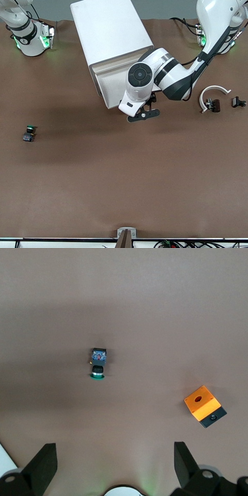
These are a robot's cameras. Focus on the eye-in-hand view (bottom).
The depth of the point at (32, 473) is 0.11 m.
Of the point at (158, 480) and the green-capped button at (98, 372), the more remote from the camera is the point at (158, 480).
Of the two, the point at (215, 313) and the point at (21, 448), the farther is the point at (21, 448).
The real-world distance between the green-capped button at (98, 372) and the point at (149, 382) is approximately 0.15 m.
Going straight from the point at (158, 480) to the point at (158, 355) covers 0.47 m.
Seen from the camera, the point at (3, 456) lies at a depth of 0.62 m.
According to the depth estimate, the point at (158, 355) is 0.53 m from the camera.
